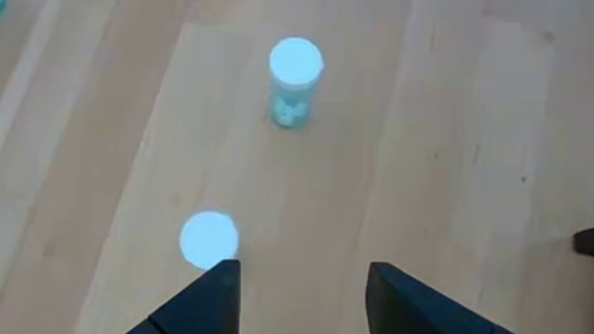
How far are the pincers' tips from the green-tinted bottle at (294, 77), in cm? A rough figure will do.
The green-tinted bottle at (294, 77) is 15 cm away.
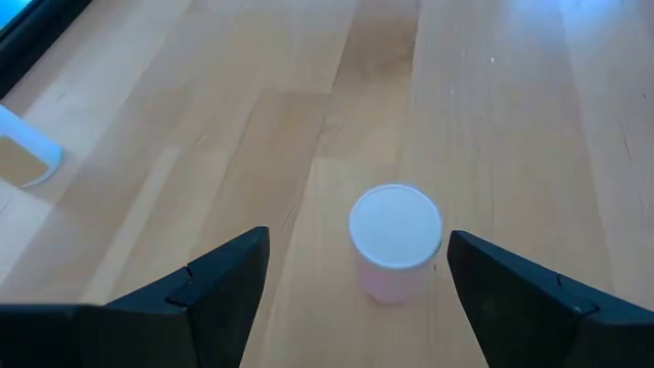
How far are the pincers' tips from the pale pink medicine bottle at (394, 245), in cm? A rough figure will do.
The pale pink medicine bottle at (394, 245) is 2 cm away.
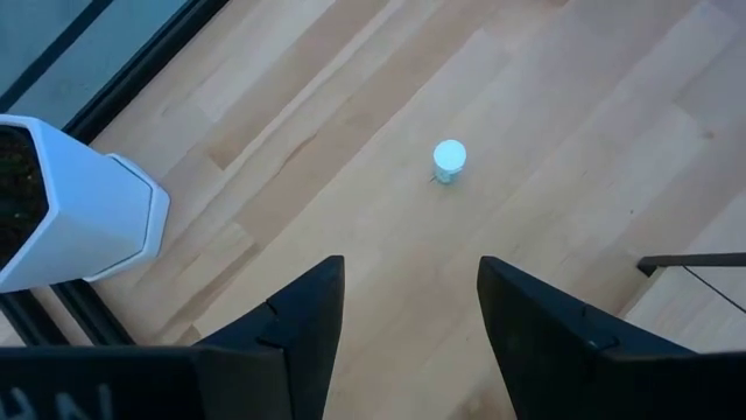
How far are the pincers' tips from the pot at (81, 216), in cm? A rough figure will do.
The pot is 30 cm away.
